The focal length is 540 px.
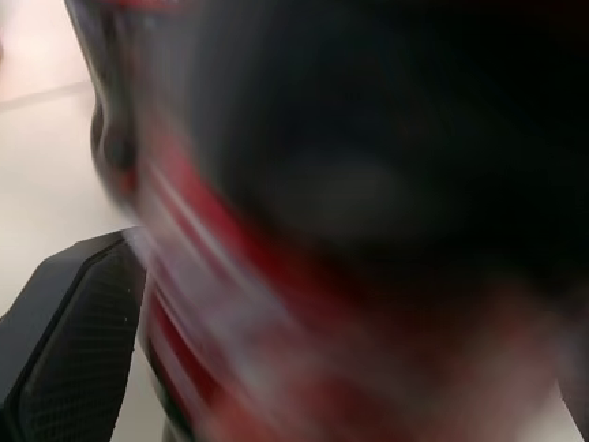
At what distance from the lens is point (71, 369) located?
0.07 metres

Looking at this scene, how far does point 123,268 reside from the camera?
0.267 feet

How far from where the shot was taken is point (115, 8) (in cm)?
12.8

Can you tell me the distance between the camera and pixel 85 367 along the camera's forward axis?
2.77 inches

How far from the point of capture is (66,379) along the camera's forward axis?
0.07m

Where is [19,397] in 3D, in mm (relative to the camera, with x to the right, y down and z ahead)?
(-30, 19, 59)

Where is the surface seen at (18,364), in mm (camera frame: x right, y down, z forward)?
(-31, 16, 60)

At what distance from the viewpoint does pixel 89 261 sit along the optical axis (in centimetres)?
7.5

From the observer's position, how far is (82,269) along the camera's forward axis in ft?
0.24

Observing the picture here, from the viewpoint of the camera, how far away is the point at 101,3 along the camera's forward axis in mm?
130

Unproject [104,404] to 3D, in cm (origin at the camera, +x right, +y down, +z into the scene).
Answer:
(-2.6, 2.5, 7.4)

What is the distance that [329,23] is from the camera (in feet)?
0.21
